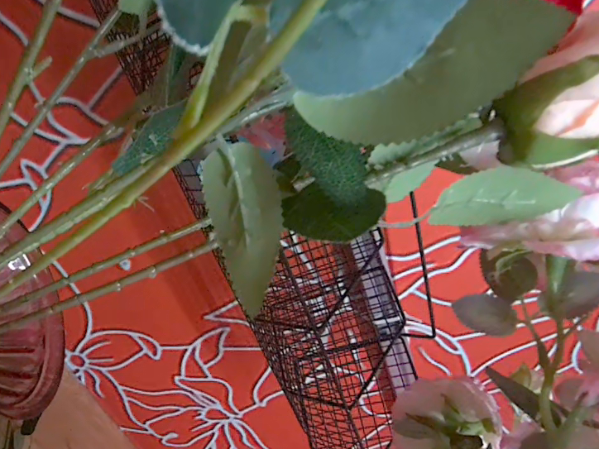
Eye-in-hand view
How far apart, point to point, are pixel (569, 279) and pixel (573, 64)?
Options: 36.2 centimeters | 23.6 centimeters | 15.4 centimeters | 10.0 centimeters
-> 10.0 centimeters
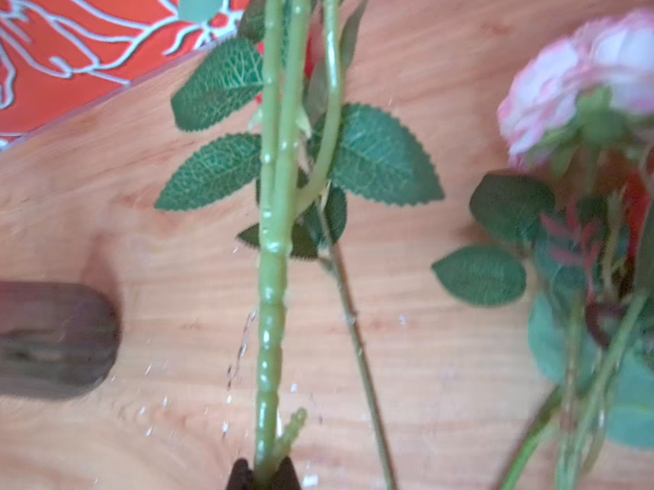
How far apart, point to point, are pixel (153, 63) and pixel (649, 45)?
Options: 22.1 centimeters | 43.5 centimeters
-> 43.5 centimeters
